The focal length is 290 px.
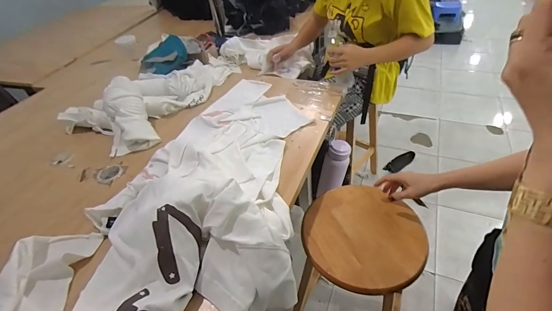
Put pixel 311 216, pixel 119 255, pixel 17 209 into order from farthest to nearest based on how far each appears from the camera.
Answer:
pixel 17 209
pixel 311 216
pixel 119 255

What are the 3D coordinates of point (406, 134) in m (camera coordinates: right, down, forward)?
(0.872, -0.143, 1.942)

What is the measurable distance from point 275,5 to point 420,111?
4.762 ft

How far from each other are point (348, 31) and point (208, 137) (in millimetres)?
682

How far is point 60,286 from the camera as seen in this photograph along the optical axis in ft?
1.852

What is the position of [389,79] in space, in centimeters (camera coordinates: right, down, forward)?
(44.5, -29.7, 114.4)

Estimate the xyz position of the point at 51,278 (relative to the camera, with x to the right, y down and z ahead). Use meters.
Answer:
(-0.450, 0.246, 0.585)

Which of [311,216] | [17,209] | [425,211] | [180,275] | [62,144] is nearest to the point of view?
[180,275]

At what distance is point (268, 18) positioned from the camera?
4.732ft

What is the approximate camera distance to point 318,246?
67.3 cm

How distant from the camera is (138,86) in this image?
97.1 centimetres

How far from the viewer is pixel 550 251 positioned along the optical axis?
0.224 metres

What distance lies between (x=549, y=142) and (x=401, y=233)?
48.9cm

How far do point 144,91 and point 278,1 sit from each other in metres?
0.826

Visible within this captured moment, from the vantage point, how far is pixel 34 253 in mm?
606

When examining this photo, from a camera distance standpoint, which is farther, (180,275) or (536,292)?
(180,275)

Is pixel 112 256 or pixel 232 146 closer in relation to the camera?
pixel 112 256

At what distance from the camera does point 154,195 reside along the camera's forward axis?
58.3 cm

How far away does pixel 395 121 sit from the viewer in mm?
2034

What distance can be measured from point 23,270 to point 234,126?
0.566 m

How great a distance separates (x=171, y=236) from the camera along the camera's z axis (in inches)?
20.14

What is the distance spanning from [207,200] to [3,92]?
152.5cm

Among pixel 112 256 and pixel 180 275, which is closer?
pixel 180 275
